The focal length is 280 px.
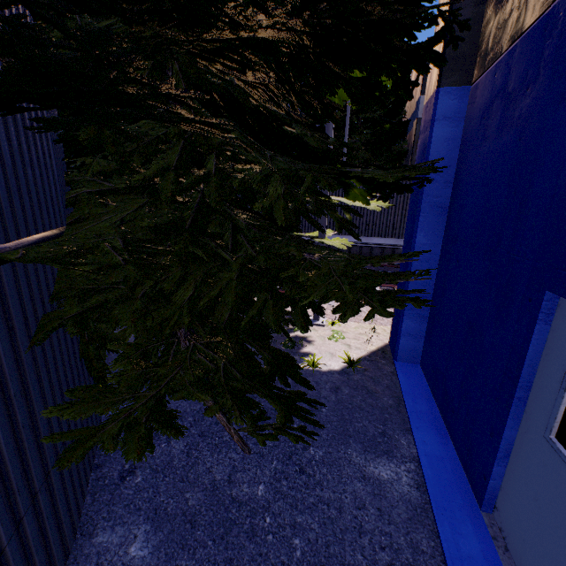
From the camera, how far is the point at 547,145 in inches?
99.9

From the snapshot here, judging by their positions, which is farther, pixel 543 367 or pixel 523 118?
pixel 523 118

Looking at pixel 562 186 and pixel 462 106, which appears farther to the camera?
pixel 462 106

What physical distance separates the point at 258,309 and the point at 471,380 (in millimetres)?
2859

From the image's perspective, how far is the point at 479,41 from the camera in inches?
170

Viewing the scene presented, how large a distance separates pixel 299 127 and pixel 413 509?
4421mm

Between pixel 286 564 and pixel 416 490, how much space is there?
1701 mm

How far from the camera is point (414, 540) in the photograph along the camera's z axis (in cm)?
281

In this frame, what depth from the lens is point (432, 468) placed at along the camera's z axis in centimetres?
355

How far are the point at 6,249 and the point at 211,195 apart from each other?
1.67 m

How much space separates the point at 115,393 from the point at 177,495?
6.79 feet

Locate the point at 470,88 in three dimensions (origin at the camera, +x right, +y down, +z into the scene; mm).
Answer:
(2990, -3103, 4523)

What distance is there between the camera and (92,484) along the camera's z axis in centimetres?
326

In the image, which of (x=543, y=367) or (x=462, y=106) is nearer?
(x=543, y=367)

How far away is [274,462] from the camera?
3.62 metres

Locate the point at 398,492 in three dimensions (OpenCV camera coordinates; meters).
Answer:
(1.34, 2.43, 3.29)

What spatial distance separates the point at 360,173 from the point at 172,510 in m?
4.36

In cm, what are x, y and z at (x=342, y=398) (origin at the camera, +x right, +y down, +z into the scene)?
(102, 198, 485)

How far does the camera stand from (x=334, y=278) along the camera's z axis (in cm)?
258

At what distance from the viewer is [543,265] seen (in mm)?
2445

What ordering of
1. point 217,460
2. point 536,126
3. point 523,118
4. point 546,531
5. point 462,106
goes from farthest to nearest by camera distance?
point 462,106
point 217,460
point 523,118
point 536,126
point 546,531

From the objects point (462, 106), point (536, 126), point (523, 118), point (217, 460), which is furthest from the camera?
point (462, 106)

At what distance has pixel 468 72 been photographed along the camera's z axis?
4.48m
